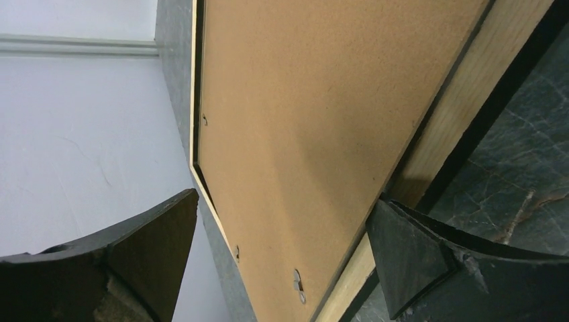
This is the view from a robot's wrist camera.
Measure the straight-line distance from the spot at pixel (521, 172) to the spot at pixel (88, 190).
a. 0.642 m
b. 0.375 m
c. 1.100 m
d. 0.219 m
a
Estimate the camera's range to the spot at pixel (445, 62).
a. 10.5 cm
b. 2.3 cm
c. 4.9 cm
a
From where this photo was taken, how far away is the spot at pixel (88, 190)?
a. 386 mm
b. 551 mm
b
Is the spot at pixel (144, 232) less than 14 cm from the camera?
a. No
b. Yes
b
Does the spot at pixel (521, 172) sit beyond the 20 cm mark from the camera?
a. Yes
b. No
b
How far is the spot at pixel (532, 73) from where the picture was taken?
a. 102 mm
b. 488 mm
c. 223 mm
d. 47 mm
a
